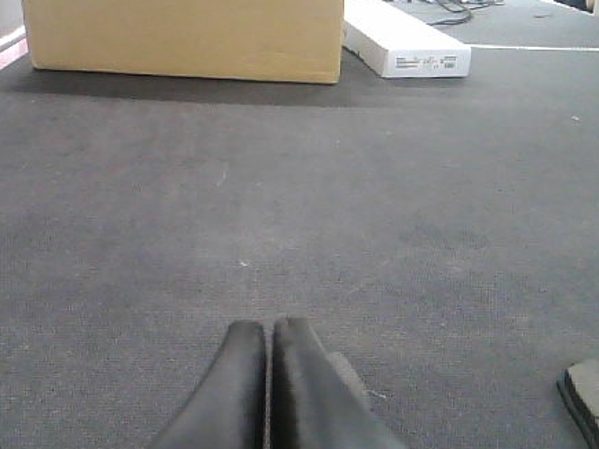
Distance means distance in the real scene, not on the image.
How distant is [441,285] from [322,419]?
41.0 cm

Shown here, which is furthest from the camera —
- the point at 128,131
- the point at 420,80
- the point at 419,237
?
the point at 420,80

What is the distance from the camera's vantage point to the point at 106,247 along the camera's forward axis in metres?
0.512

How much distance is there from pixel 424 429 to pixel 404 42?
822 mm

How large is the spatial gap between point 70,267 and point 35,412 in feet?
0.486

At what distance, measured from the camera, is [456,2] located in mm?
1900

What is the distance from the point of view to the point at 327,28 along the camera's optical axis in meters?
0.956

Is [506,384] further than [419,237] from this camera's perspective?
No

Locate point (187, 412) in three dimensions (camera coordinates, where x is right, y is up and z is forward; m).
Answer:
(-0.015, -0.025, 0.092)

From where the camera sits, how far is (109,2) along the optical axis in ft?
3.045

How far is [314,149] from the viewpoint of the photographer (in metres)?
0.739

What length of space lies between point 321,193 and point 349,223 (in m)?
0.064

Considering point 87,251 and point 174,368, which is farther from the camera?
point 87,251

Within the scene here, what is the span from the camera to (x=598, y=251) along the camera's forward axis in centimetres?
55.2

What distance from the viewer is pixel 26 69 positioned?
3.263 ft

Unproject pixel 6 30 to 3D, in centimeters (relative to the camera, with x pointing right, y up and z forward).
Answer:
(-51.9, 34.3, 117.5)

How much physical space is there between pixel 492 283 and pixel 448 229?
8.6 cm

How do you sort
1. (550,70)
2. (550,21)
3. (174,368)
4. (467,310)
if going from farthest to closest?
(550,21) > (550,70) > (467,310) > (174,368)

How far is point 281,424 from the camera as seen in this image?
0.315 ft

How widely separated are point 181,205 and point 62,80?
468mm

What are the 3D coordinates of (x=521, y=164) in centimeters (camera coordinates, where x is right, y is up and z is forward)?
(23.2, 6.3, 72.4)

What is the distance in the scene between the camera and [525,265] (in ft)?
1.716

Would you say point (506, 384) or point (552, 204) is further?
point (552, 204)
